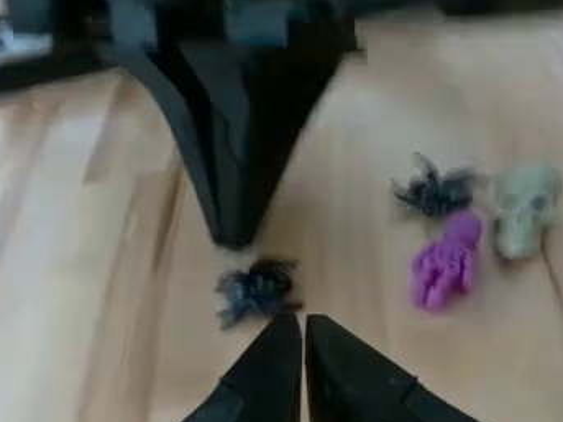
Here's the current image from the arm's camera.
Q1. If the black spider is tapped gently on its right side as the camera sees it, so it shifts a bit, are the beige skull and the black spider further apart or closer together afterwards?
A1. further apart

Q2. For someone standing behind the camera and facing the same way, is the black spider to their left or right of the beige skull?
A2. left

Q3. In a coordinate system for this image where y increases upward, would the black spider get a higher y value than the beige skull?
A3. no

